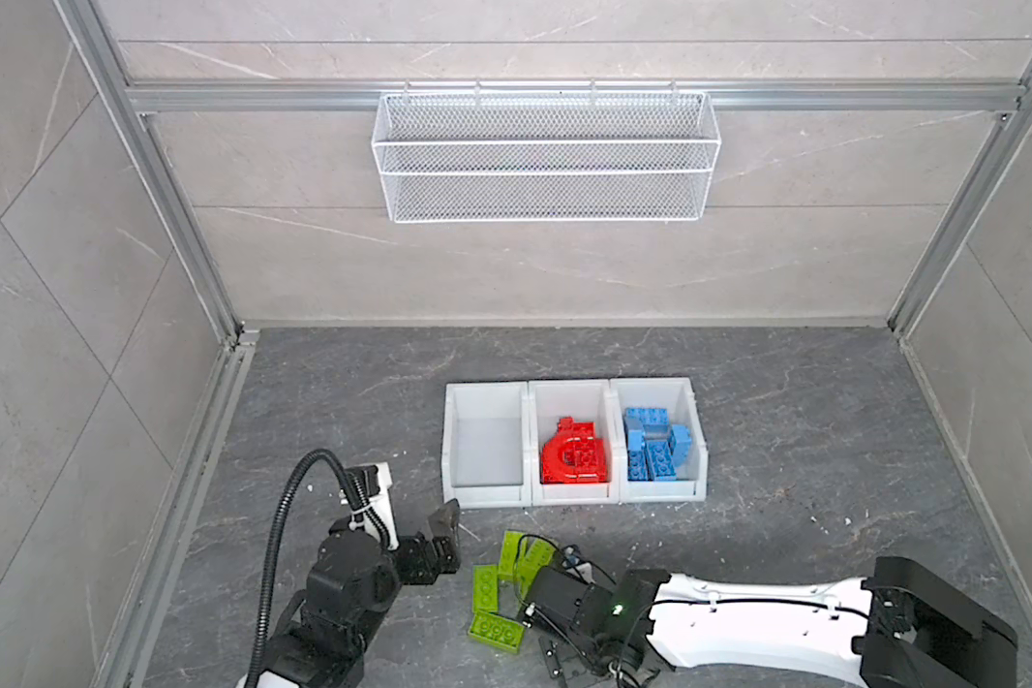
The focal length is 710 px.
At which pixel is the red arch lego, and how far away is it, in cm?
(573, 453), 101.5 cm
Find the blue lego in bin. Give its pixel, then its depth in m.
(639, 464), 1.021 m
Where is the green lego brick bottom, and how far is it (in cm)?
(494, 628), 87.2 cm
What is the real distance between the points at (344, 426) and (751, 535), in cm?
62.7
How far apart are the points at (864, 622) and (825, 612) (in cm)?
2.8
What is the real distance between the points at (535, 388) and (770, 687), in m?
0.498
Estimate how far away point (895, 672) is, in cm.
43.8
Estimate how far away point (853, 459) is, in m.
1.063
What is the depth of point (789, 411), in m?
1.120
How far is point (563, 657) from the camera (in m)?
0.762
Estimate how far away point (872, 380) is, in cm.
116.8
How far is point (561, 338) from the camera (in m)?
1.220
